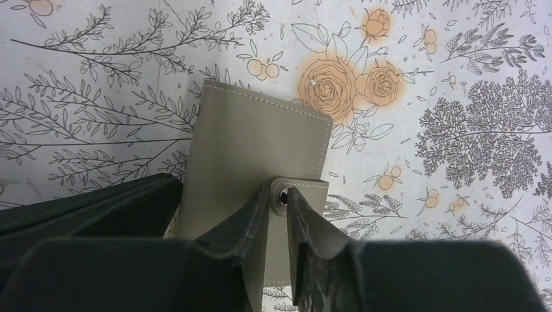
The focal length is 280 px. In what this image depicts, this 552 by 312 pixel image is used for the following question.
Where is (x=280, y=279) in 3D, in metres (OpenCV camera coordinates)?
(0.001, 0.074, 0.172)

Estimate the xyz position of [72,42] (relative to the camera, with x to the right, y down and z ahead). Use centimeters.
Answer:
(-9.8, -5.5, 13.2)

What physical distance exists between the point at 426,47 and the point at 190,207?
0.189 meters

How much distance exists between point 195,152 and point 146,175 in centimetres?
3.1

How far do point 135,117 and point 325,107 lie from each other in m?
0.109

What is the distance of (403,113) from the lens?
197 millimetres

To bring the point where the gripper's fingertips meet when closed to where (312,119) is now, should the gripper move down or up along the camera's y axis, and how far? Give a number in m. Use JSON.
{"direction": "up", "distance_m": 0.041}

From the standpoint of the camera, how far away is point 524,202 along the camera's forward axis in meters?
0.250

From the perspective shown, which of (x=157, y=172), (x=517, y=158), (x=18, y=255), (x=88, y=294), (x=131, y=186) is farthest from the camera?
(x=517, y=158)

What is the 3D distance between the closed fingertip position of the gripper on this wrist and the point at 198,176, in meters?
0.042

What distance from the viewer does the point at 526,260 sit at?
26.1 centimetres

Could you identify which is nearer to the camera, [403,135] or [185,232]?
[185,232]

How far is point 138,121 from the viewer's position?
14.5 cm

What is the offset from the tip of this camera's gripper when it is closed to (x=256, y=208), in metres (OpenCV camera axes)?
(-0.008, 0.001, -0.041)

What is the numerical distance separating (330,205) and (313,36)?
0.107m

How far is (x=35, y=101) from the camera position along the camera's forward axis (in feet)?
0.428

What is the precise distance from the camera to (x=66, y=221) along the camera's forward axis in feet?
0.317

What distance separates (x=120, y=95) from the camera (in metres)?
0.141

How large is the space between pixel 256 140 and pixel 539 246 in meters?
0.299

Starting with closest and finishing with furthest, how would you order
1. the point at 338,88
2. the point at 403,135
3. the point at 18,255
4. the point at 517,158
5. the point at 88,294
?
the point at 88,294
the point at 18,255
the point at 338,88
the point at 403,135
the point at 517,158

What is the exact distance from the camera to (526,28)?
0.733 ft

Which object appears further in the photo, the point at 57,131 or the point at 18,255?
the point at 57,131

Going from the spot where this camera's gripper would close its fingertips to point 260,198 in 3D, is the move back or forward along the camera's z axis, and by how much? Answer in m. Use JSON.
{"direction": "back", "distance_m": 0.026}

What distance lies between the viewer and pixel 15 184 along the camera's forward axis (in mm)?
132

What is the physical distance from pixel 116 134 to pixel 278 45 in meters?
0.101

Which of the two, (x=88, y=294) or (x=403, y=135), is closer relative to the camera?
(x=88, y=294)

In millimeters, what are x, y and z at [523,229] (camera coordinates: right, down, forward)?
(223, 64, 254)
